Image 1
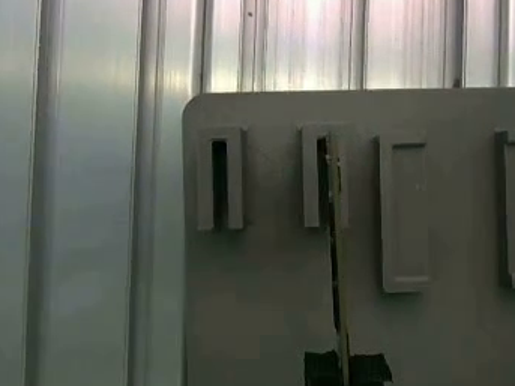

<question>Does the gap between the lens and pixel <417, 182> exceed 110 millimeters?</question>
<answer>yep</answer>
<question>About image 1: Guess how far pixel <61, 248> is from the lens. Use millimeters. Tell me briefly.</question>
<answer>Measured from the camera, pixel <61, 248> is 240 millimeters away.</answer>
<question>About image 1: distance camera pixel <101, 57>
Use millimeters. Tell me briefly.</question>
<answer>Pixel <101, 57> sits 238 millimeters from the camera.</answer>
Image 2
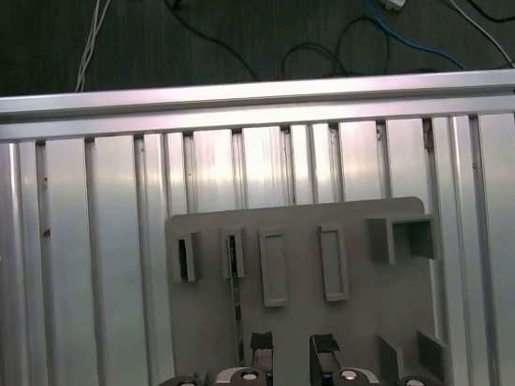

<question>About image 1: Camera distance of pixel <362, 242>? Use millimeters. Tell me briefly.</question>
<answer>Measured from the camera, pixel <362, 242> is 225 millimeters away.</answer>
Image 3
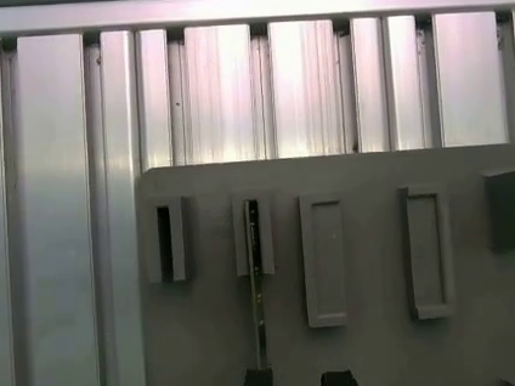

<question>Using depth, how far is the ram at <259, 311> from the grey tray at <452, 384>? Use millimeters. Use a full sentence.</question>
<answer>The distance separating the ram at <259, 311> and the grey tray at <452, 384> is roughly 95 millimeters.</answer>
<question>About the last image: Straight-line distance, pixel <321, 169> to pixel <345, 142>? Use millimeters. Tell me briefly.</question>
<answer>The 3D distance between pixel <321, 169> and pixel <345, 142> comes to 21 millimeters.</answer>
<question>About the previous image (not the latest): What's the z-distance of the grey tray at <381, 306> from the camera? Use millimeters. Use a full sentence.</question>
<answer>From the look of it, the grey tray at <381, 306> is 288 millimeters from the camera.</answer>
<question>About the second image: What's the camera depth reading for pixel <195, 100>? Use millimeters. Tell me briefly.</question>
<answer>Measured from the camera, pixel <195, 100> is 307 millimeters away.</answer>
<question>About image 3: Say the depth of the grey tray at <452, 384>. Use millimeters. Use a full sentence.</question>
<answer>From the look of it, the grey tray at <452, 384> is 213 millimeters from the camera.</answer>
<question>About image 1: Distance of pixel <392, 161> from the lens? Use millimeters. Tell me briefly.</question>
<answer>Pixel <392, 161> sits 216 millimeters from the camera.</answer>
